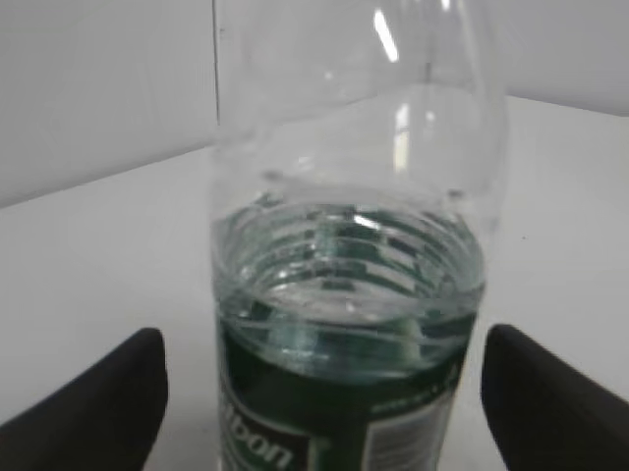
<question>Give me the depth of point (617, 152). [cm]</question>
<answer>45.4 cm</answer>
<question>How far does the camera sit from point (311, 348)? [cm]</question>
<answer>8.6 cm</answer>
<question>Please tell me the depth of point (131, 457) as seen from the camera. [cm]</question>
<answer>9.9 cm</answer>
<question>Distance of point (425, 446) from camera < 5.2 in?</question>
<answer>Yep</answer>
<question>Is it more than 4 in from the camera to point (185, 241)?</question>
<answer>Yep</answer>
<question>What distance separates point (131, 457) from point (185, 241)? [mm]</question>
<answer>188 mm</answer>
